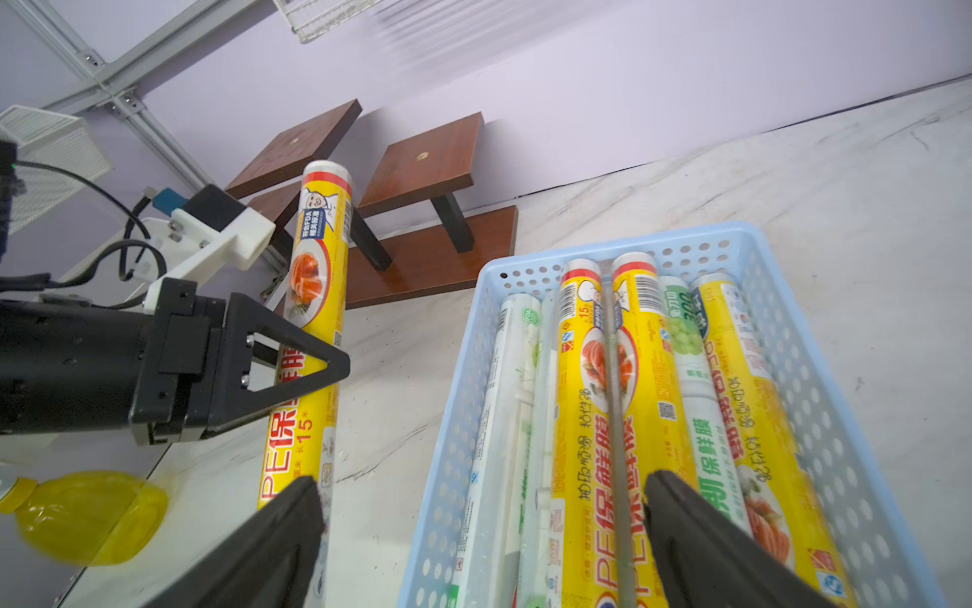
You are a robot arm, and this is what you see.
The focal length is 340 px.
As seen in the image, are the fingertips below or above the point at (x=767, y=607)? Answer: above
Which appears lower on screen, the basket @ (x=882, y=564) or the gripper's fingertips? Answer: the basket @ (x=882, y=564)
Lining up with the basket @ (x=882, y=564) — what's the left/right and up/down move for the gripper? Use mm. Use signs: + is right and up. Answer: [194, -93]
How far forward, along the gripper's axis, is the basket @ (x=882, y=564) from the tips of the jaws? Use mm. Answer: 32
